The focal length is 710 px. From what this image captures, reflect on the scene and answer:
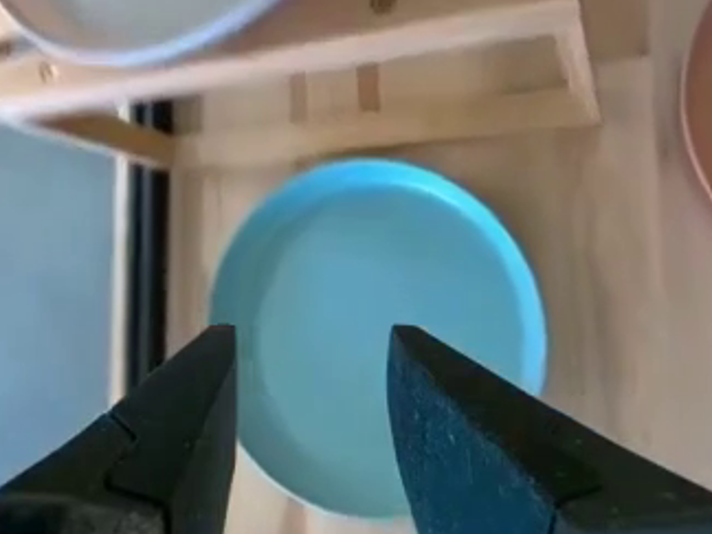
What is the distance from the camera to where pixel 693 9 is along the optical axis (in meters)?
0.350

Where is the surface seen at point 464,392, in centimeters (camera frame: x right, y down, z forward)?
(1.2, 1.4, 8.5)

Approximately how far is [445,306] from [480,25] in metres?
0.188

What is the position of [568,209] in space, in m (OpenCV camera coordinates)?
(0.102, -0.029, 0.365)

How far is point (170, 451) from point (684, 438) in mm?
327

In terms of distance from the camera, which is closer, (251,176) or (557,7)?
(557,7)

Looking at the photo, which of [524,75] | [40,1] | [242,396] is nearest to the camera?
[40,1]

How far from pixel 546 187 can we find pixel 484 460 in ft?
1.016

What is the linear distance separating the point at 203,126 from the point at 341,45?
9.07 inches

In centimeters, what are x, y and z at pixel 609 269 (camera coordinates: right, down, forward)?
(11.9, 0.0, 35.7)

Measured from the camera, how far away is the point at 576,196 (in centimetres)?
36.4

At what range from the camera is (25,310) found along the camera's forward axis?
5.268 feet

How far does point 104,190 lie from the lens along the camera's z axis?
5.060 feet

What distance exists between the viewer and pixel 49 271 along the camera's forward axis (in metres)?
1.585

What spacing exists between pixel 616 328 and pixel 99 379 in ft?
4.481

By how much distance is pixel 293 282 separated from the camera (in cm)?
41.4

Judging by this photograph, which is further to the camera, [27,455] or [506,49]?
[27,455]

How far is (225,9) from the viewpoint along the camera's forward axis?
0.239 meters

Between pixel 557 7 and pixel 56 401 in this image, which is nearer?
pixel 557 7

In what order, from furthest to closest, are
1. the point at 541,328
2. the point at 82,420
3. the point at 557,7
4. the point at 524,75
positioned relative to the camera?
the point at 82,420 > the point at 524,75 > the point at 541,328 > the point at 557,7

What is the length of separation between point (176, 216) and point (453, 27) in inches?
10.65

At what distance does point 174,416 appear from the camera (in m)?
0.072

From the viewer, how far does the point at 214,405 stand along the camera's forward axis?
3.03 inches
